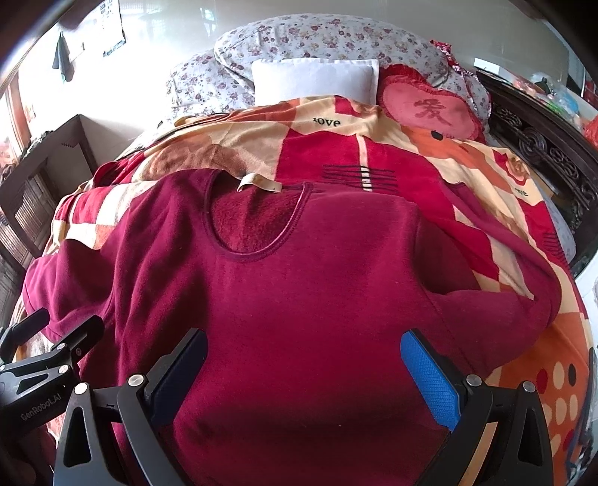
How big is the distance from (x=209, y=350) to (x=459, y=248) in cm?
24.6

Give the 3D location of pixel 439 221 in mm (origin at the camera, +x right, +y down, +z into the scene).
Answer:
(153, -48, 218)

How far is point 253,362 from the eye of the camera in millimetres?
153

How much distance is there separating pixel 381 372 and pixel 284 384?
6.4cm

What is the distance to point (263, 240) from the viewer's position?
7.66 inches

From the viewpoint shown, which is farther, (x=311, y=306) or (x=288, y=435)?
(x=311, y=306)

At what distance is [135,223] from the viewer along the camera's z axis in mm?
193

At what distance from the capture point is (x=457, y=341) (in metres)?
0.118

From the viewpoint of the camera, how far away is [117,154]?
1.064 meters

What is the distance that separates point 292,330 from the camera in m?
0.162

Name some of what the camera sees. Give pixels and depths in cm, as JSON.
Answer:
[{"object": "cream label", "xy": [258, 183], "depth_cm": 22.1}, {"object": "maroon fleece sweater", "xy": [318, 299], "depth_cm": 16.9}, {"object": "patterned blanket", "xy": [318, 149], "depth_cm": 33.9}, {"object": "red heart cushion", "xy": [429, 111], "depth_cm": 52.0}, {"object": "white pillow", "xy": [314, 78], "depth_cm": 50.7}]

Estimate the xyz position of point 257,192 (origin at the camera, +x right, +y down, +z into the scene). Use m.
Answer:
(-0.042, -0.070, 0.212)

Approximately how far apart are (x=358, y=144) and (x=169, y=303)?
349 mm

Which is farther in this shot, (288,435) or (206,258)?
(206,258)

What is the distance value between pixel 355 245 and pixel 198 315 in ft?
0.464

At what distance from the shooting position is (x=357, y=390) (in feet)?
0.414

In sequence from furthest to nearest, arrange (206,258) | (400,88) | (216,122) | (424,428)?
(400,88) > (216,122) > (206,258) > (424,428)

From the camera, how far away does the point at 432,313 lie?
12.6 centimetres
